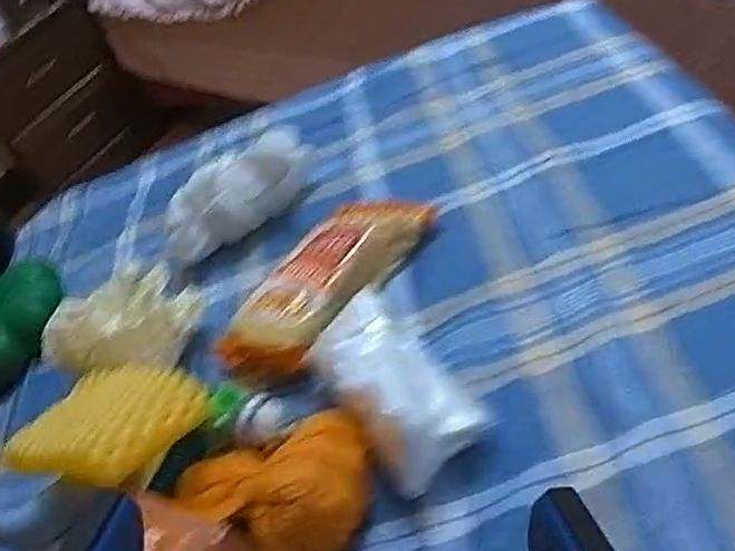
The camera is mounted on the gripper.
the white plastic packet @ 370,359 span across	3 cm.
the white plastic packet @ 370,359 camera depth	23 cm.
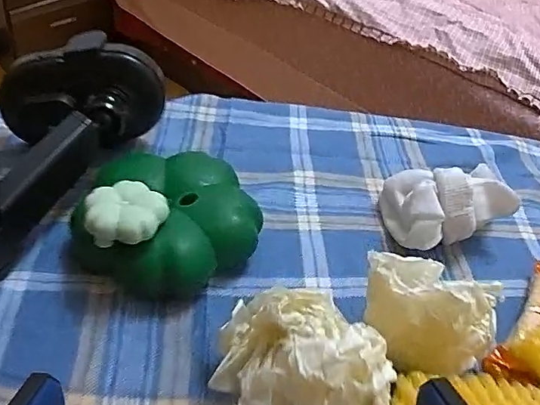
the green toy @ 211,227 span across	9 cm.
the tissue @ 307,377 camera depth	14 cm.
